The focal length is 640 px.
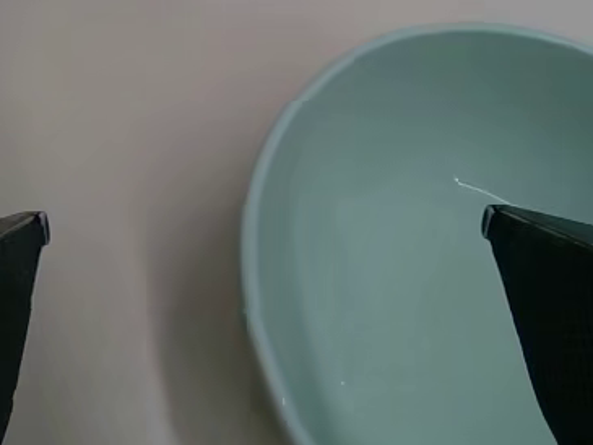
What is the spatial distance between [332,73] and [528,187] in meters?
0.077

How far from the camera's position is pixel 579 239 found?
0.270ft

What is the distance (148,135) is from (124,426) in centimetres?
8.2

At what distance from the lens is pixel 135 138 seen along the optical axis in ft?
0.608

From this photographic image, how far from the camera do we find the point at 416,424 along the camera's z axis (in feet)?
0.534

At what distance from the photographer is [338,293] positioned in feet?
0.546

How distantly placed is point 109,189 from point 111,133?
19 millimetres

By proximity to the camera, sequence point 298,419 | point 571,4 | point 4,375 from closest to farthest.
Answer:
1. point 4,375
2. point 298,419
3. point 571,4

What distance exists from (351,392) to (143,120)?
0.097m

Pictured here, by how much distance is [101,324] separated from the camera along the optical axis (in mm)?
160

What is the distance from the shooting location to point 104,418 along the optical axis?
15.0 centimetres

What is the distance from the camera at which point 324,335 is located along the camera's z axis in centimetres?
16.2

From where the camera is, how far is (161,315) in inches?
6.47

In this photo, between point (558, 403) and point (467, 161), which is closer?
point (558, 403)

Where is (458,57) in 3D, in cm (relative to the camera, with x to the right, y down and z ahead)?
(4.0, -4.1, 16.0)

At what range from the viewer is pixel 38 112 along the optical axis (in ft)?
0.598

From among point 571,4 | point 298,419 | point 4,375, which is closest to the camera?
point 4,375

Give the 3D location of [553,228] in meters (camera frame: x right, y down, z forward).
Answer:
(0.034, 0.001, 0.090)

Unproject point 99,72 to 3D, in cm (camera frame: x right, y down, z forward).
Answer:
(-6.1, -4.7, 19.3)

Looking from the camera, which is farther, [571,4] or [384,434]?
[571,4]

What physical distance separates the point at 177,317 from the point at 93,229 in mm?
33

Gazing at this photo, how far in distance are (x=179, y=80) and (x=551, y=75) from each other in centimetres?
10.6

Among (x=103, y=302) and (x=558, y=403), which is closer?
(x=558, y=403)
